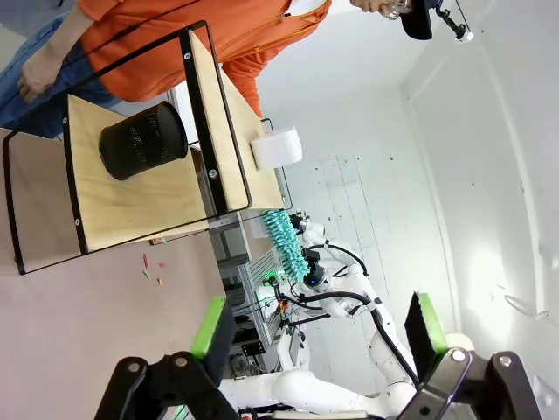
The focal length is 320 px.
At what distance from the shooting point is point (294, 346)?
2.452 m

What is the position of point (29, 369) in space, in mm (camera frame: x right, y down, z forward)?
(-342, 211, 293)

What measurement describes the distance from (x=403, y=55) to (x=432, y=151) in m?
1.118

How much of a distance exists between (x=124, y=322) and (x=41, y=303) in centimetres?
20.7

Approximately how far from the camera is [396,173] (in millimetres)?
3470

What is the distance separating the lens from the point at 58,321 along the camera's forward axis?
384mm

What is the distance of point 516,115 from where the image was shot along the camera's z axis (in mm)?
1578

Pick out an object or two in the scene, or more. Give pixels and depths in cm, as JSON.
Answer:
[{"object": "shelf", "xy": [131, 198], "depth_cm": 43.1}]

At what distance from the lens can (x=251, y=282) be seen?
2.052 metres

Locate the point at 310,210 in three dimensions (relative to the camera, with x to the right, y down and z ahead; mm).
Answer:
(339, -46, 3643)

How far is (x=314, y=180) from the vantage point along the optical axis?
142.14 inches

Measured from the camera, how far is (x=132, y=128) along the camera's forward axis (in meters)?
0.371

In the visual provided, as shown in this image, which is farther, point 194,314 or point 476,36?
point 476,36

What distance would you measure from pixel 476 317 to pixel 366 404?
285.2cm

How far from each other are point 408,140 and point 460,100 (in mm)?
1192

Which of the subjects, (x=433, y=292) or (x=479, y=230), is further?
(x=433, y=292)

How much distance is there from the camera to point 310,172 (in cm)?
360.8

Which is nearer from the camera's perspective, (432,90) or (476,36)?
(476,36)
